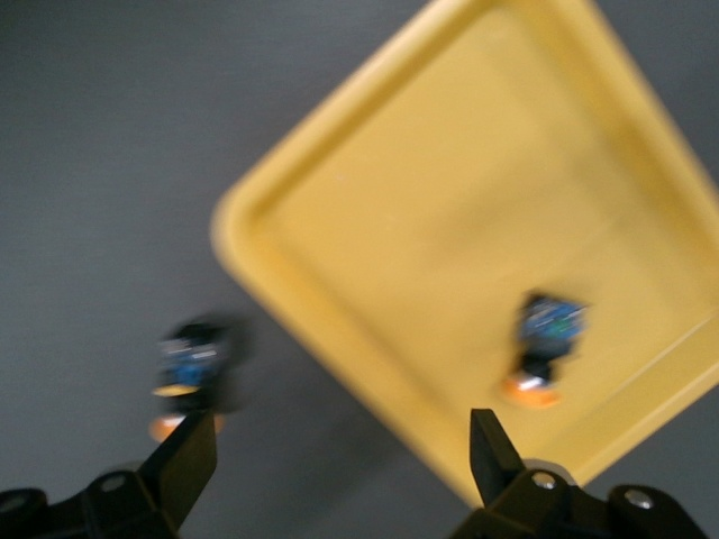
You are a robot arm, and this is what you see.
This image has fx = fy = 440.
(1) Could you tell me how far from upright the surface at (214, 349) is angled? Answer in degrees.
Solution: 18 degrees
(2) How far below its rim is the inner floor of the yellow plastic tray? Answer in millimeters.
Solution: 28 millimeters
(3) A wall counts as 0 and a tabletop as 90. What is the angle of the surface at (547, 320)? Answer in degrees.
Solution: 73 degrees
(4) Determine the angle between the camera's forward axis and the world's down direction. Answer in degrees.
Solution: 14 degrees
